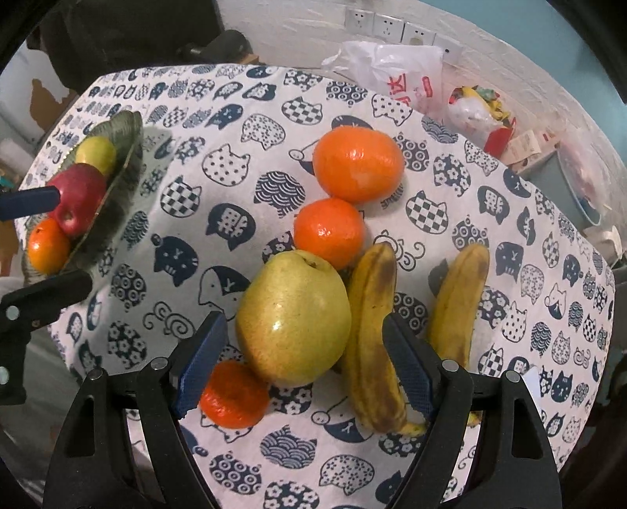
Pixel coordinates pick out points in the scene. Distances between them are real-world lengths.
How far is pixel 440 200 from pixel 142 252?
0.834 feet

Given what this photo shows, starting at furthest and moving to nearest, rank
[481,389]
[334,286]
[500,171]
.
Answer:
[500,171] → [334,286] → [481,389]

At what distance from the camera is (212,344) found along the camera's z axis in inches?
3.68

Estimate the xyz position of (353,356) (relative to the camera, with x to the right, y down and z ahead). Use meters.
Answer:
(0.029, 0.061, 0.132)

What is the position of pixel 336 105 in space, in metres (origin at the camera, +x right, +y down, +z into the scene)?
(0.032, -0.145, 0.203)

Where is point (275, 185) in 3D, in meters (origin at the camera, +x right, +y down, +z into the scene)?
(-0.022, -0.055, 0.187)

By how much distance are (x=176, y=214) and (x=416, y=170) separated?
0.207 metres

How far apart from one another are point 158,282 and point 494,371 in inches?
11.69

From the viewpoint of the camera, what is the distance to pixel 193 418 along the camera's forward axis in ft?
0.457

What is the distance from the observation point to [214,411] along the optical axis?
0.113 metres

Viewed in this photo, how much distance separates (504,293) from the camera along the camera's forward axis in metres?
0.158

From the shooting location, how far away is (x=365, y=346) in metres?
0.132

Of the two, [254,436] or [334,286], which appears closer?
[334,286]

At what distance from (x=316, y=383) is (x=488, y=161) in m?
0.254

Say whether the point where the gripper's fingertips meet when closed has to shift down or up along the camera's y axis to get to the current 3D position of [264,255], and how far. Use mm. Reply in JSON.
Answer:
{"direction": "up", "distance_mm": 35}

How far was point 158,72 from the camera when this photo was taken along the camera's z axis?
0.257 m

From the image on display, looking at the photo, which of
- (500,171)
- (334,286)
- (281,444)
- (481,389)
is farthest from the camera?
(500,171)

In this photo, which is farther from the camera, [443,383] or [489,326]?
[489,326]

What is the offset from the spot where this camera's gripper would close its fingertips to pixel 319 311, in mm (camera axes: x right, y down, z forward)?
(6, -10, -22)

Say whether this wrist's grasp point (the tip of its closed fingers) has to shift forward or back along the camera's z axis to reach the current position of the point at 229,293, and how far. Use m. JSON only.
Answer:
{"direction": "forward", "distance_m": 0.040}

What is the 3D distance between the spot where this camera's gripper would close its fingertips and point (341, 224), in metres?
0.060

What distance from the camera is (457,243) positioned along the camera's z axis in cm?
17.6

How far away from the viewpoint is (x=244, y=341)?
113mm

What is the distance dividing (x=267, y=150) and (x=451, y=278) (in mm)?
179

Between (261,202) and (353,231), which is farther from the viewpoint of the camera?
(261,202)

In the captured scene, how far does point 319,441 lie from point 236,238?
16.7 cm

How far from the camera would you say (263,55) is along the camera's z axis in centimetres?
68.7
